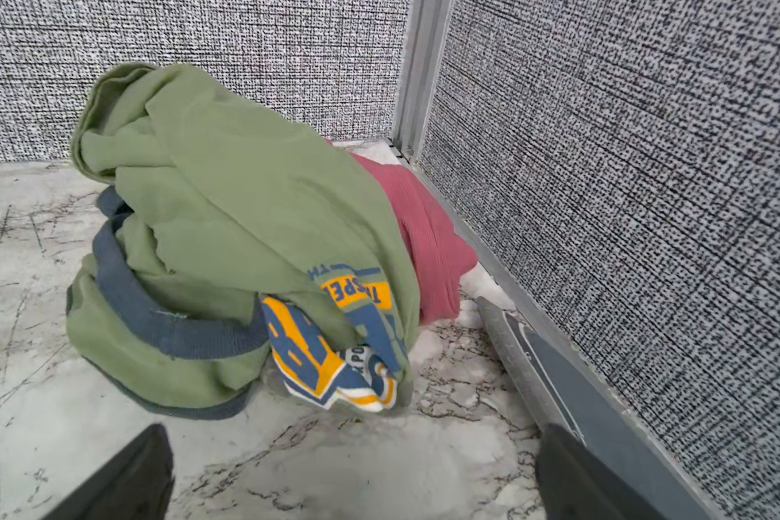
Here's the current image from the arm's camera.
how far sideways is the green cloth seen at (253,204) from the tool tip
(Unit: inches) Left by 1.8 inches
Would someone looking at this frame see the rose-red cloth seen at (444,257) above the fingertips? Yes
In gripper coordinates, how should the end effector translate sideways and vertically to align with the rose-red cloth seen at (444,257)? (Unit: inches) Right by 2.5 inches, then down by 1.9 inches
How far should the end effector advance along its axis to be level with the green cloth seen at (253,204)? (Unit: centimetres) 10.4 centimetres
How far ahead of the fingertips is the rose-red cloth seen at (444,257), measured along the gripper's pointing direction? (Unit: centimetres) 16.8 centimetres
